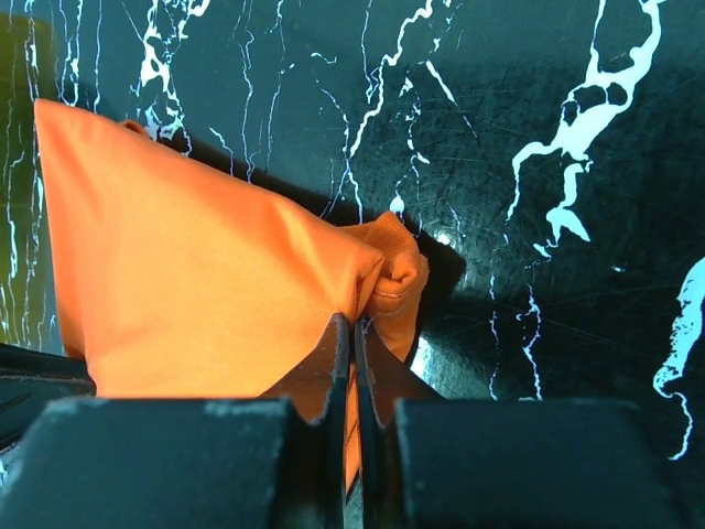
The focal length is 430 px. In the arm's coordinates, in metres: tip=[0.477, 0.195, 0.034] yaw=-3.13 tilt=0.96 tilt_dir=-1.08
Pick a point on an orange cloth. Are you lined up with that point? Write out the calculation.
Orange cloth: pixel (202, 283)
Where the gripper would land if lowered straight down: (382, 316)
Offset right in the picture ≈ -0.081 m
Offset up in the picture ≈ 0.012 m
Picture right, in the arm's axes = (cos(yaw), sin(yaw)) = (cos(-3.13), sin(-3.13)) = (-1.000, -0.012)
Picture up, in the arm's axes = (-sin(yaw), cos(yaw)) = (0.012, -1.000)
Move = offset right * picture right + offset up * picture up = -0.081 * (-1.000, -0.012) + 0.012 * (0.012, -1.000) = (0.081, -0.011) m
Goal = tip + move = (0.477, 0.195) + (0.081, -0.011) = (0.558, 0.184) m
Length of the move = sqrt(0.081^2 + (-0.011)^2) = 0.082 m
Lined up (within 0.02 m)? 0.082 >= 0.02, so no
